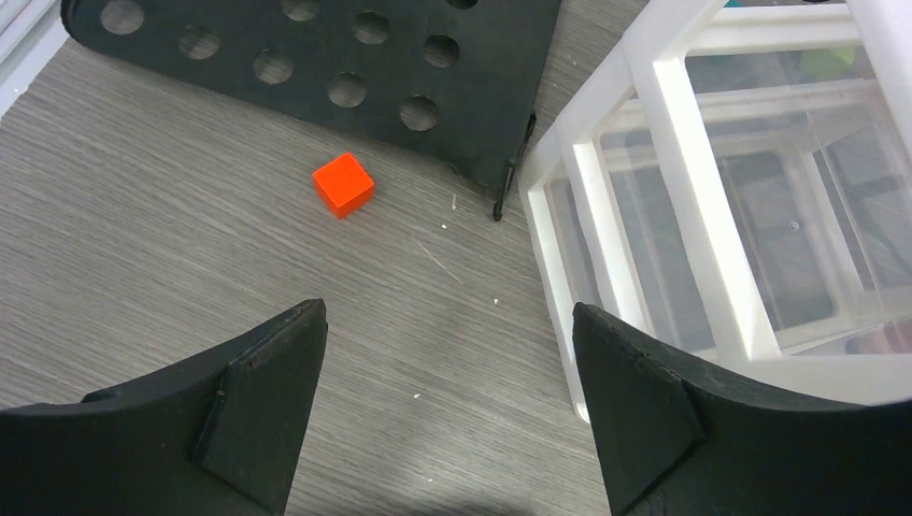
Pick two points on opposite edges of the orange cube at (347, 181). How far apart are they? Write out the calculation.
Actual span ≈ 2.7 cm
Edge pixels: (323, 198), (364, 171)
Apparent span = sqrt((364 - 323)^2 + (198 - 171)^2) = 49 px
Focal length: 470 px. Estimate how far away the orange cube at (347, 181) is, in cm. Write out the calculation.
Depth = focal length * actual span / apparent span = 470 * 2.7 / 49 = 25.9 cm
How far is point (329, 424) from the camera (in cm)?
25.0
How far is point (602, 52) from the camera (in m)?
0.341
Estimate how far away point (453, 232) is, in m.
0.288
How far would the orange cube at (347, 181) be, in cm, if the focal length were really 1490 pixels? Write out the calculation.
Depth = focal length * actual span / apparent span = 1490 * 2.7 / 49 = 82.1 cm
